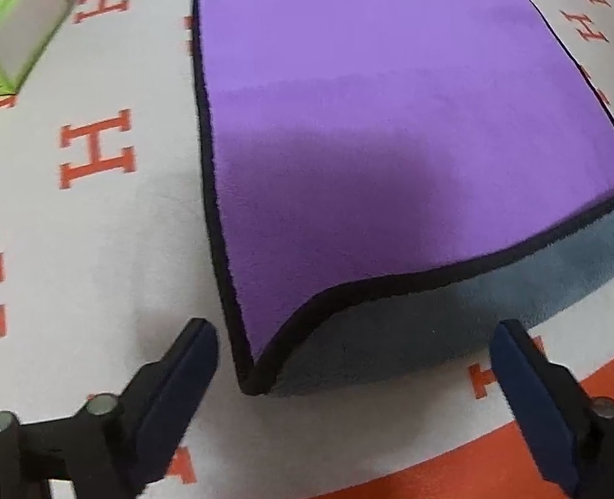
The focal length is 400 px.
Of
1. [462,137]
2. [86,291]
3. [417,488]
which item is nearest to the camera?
[417,488]

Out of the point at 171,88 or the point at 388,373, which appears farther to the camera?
the point at 171,88

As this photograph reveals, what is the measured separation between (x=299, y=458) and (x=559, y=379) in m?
0.113

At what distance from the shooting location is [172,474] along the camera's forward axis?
0.144m

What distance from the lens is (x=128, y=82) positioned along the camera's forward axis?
21.0cm

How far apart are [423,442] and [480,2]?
316 millimetres

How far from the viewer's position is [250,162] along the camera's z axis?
191 mm

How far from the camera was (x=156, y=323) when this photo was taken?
0.166 meters

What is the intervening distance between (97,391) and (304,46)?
0.716 feet

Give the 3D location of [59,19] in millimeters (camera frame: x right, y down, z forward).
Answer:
(-197, -168, 225)

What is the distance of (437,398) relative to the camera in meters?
0.162

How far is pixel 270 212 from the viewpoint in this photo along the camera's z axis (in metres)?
0.183

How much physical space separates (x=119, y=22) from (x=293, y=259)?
217mm

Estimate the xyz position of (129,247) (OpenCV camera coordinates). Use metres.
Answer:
(-0.085, 0.000, 0.177)

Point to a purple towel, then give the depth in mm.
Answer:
(392, 104), 210 mm

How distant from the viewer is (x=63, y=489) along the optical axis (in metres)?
0.134

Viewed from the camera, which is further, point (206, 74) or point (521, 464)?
point (206, 74)

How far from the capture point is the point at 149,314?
0.167m
